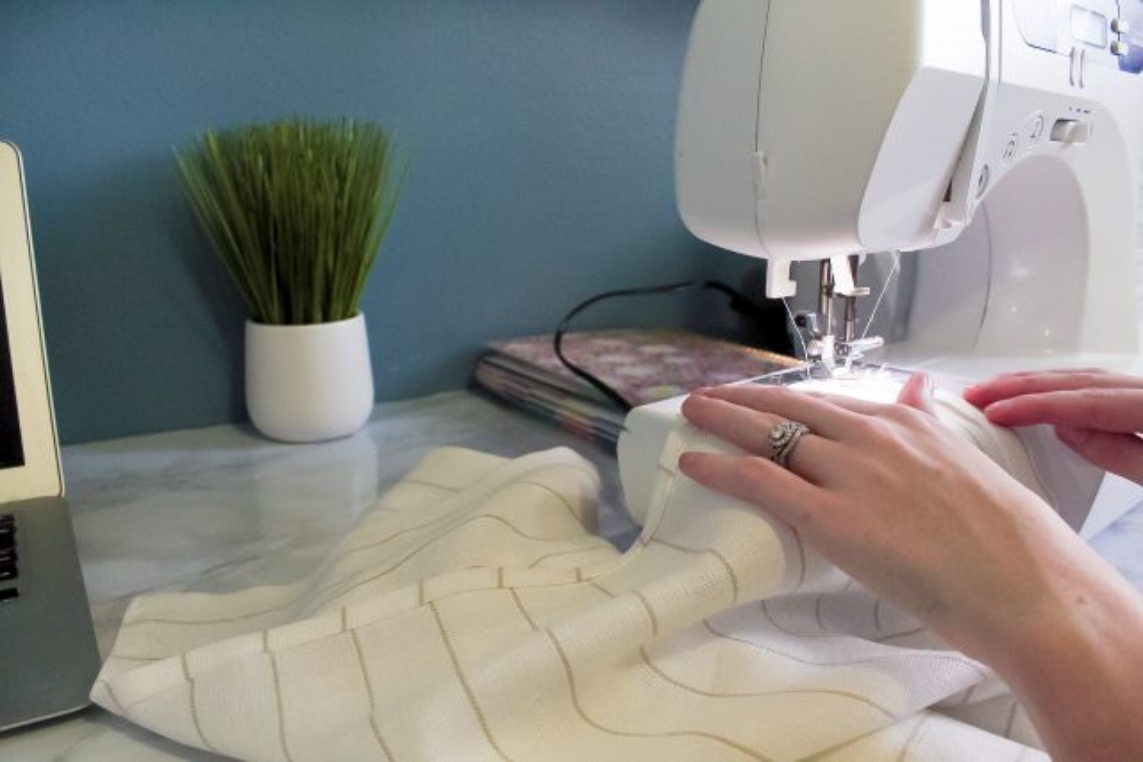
The surface at column 218, row 320 and the white ceramic planter located at column 309, row 379 sit about 98 mm from each other.
Relative to the camera, the potted plant located at column 300, row 261 sits at a depth of 927 mm.
Comparing the surface at column 863, row 88 with the white ceramic planter, the nearer to the camera is the surface at column 863, row 88.
The surface at column 268, row 204 has a depth from the camera of 908 mm.
